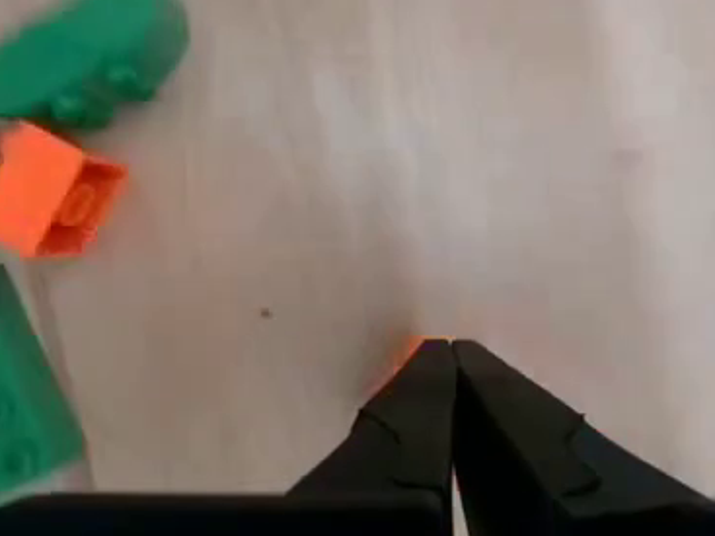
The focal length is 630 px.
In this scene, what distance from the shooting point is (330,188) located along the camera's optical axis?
18.7 cm

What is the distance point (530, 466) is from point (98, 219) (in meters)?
0.156

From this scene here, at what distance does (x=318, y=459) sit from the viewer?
0.192 meters

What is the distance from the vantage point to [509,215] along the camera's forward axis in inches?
7.27

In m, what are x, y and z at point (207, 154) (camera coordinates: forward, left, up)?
(0.188, 0.044, 0.033)

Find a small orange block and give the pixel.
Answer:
(404, 353)

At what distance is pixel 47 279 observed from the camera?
0.192 meters

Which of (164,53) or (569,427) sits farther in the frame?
(164,53)

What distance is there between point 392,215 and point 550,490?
0.132 m

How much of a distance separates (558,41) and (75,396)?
17.9cm

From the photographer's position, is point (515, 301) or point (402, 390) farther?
point (515, 301)

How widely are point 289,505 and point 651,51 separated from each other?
0.617ft

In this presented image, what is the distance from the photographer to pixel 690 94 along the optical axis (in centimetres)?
18.0

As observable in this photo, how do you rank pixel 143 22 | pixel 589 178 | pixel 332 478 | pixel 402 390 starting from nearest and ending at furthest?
pixel 332 478
pixel 402 390
pixel 143 22
pixel 589 178

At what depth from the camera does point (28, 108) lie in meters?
0.162

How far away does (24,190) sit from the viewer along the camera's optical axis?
159mm

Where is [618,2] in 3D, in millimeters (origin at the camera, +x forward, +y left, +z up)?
(180, -78, 79)

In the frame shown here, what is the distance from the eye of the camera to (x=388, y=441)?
68 mm
